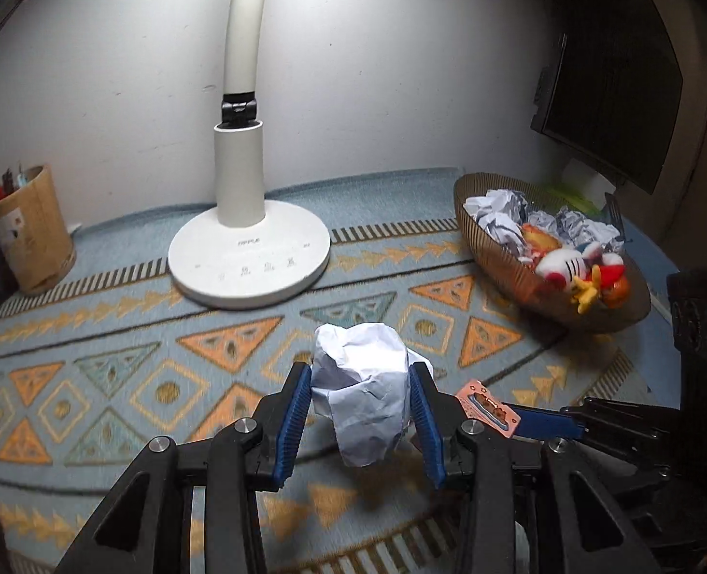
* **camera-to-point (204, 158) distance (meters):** 0.28
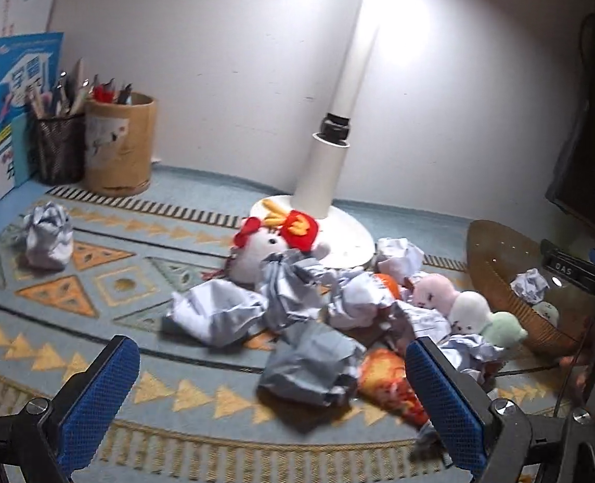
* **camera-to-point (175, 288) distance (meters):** 0.26
